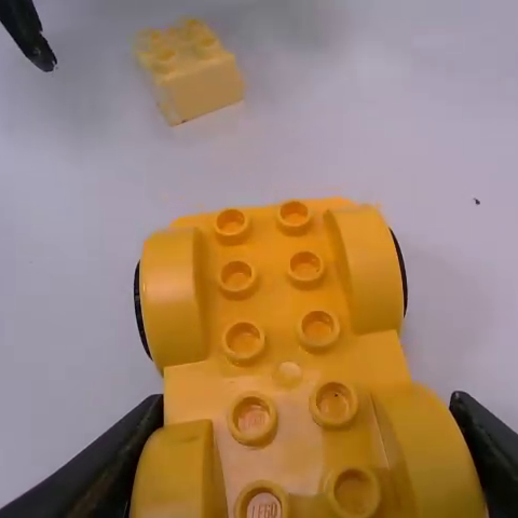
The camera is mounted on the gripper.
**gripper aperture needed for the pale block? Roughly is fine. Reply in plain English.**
About 0.03 m.

